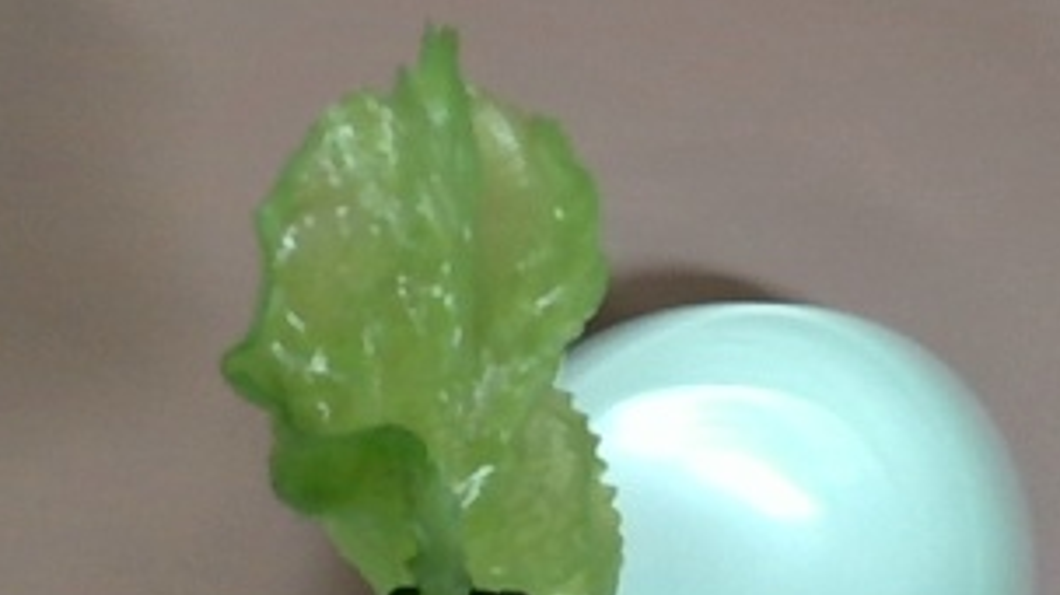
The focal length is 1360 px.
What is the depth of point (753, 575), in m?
0.41
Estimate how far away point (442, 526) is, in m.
0.17
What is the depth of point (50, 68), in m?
0.34
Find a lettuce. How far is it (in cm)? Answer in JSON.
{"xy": [432, 218], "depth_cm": 17.2}
